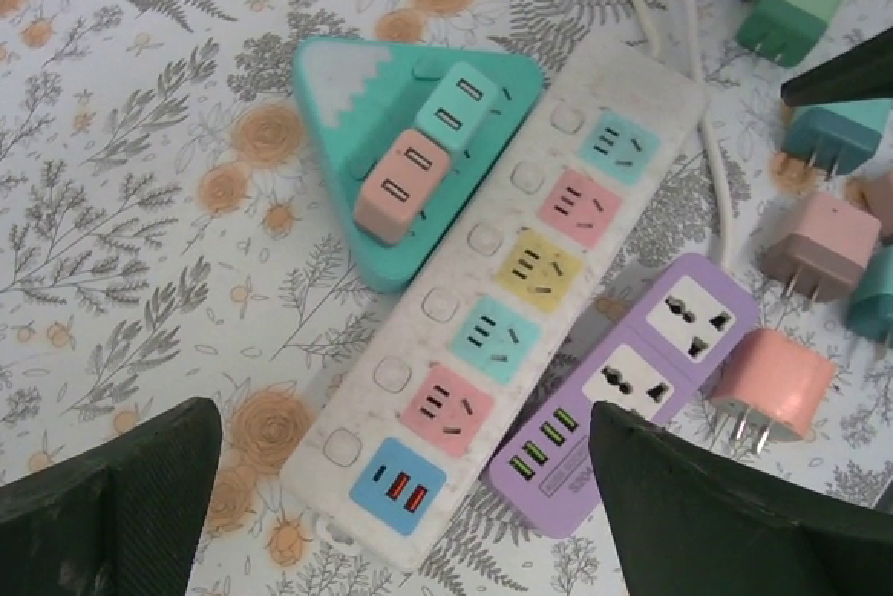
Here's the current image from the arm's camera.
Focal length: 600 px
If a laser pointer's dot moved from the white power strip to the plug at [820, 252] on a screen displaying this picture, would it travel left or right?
Right

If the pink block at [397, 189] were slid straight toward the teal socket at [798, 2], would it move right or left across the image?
Right

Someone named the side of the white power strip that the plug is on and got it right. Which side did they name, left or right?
Right

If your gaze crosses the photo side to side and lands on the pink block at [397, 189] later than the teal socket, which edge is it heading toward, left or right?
Left

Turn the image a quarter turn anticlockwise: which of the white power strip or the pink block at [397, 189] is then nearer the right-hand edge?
The white power strip

